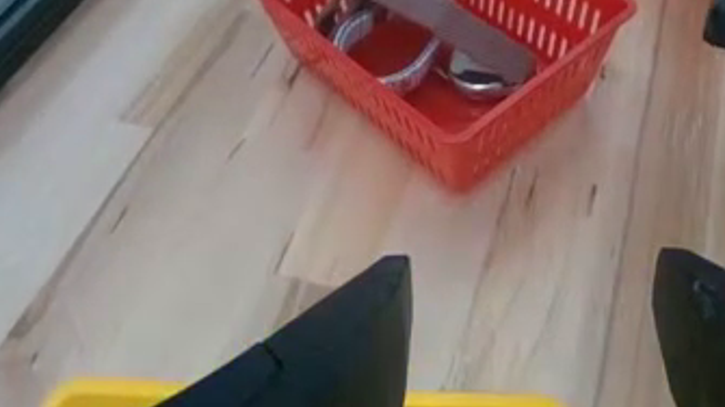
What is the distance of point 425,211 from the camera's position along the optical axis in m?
0.309

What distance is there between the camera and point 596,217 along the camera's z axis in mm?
293

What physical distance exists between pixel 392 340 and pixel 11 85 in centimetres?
36.8

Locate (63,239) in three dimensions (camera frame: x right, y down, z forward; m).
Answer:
(-0.129, 0.015, 0.333)

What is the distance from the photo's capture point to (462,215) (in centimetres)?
30.5

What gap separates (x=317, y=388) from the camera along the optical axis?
6.6 centimetres

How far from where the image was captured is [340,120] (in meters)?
0.347

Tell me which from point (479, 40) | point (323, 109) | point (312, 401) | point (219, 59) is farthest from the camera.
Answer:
point (219, 59)

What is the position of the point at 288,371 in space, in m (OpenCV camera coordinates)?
(-0.007, 0.016, 0.070)

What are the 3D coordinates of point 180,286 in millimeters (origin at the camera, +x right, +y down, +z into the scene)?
(-74, 34, 309)

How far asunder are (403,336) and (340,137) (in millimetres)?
251

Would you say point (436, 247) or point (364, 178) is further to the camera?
point (364, 178)

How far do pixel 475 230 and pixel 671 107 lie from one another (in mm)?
117

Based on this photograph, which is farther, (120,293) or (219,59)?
(219,59)

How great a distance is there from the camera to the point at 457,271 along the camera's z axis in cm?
29.0

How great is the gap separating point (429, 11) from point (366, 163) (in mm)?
77

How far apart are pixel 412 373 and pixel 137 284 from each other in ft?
0.406

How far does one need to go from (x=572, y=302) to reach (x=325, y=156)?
13.3cm

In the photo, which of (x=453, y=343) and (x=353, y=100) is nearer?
(x=453, y=343)

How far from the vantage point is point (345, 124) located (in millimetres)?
346

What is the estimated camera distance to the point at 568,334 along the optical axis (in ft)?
0.872

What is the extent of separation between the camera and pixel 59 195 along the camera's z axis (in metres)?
0.348

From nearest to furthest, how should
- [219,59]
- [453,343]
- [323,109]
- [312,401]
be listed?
[312,401] < [453,343] < [323,109] < [219,59]
